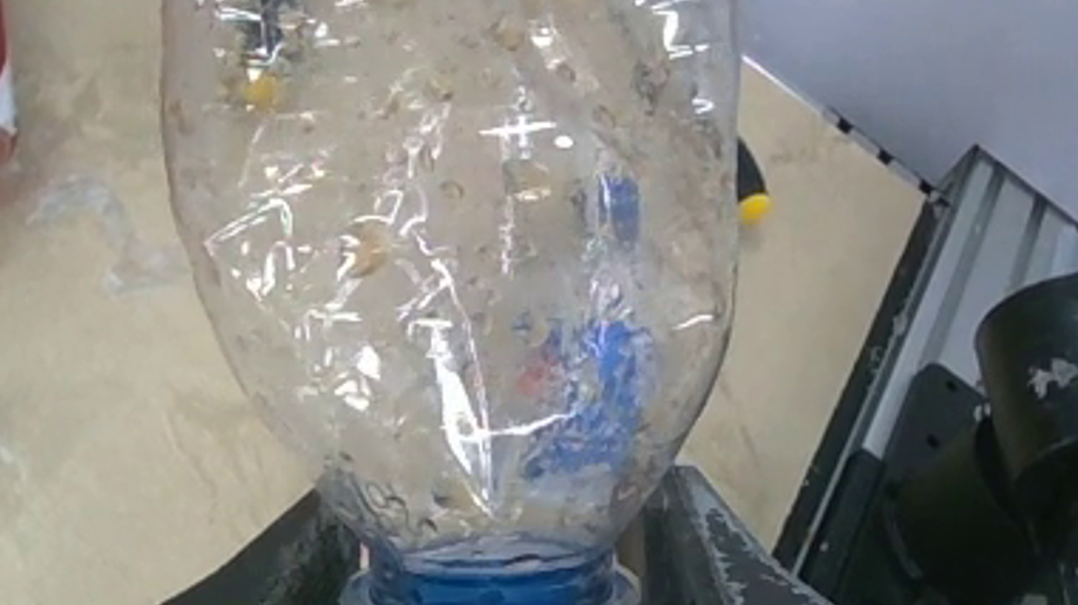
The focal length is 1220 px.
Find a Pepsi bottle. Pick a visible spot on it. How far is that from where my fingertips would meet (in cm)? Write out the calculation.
Where the fingertips would meet: pixel (514, 492), depth: about 14.8 cm
Pepsi bottle: pixel (452, 169), depth: about 10.2 cm
Forward = object depth - fingertip depth = 10.2 - 14.8 = -4.6 cm
Right of the fingertips: about -0.3 cm
Down from the fingertips: about -3.5 cm
Distance = sqrt(forward^2 + right^2 + down^2) = sqrt((-4.6)^2 + (-0.3)^2 + (-3.5)^2) = 5.8 cm
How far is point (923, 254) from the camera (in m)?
0.64
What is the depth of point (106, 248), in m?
0.42
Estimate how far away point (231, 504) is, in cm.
38.6
